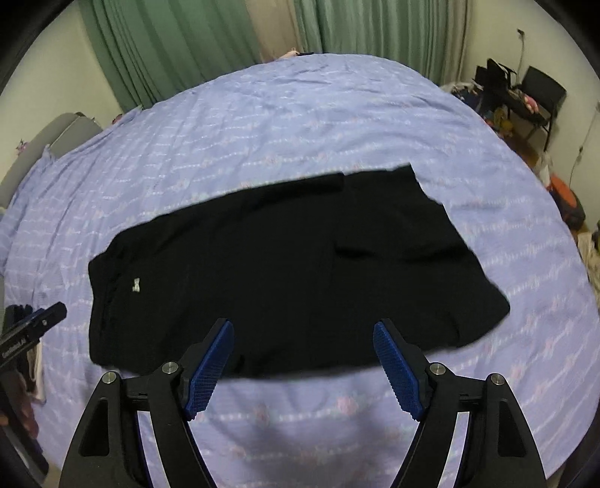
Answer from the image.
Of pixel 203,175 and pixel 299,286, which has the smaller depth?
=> Pixel 299,286
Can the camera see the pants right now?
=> Yes
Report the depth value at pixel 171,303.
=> 21.5cm
